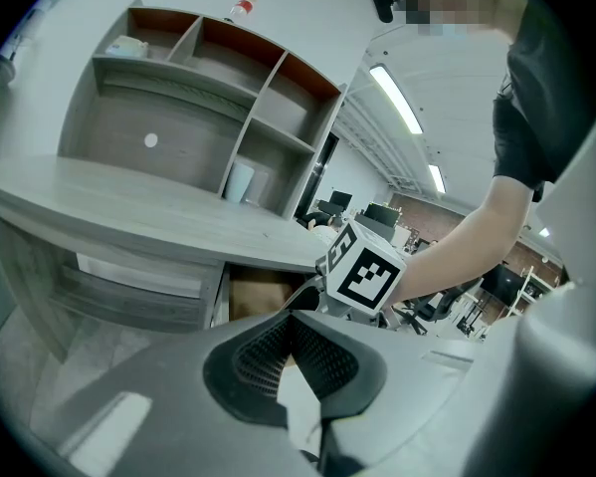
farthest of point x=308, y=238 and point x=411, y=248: point x=411, y=248
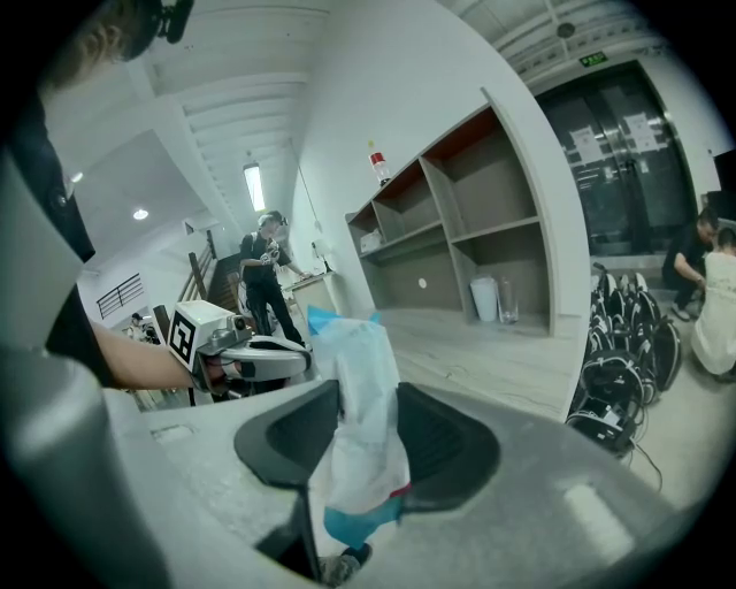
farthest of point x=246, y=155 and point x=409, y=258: point x=246, y=155
